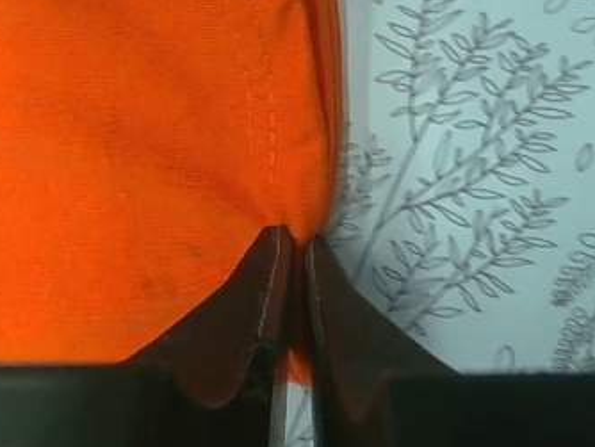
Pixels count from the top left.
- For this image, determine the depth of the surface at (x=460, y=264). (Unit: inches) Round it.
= 6
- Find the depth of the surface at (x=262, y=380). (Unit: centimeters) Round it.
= 8
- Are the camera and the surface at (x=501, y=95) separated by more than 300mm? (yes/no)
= No
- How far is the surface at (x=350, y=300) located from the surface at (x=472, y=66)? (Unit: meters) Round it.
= 0.06
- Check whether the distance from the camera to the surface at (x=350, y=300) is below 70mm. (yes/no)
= No
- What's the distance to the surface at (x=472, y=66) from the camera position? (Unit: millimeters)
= 142
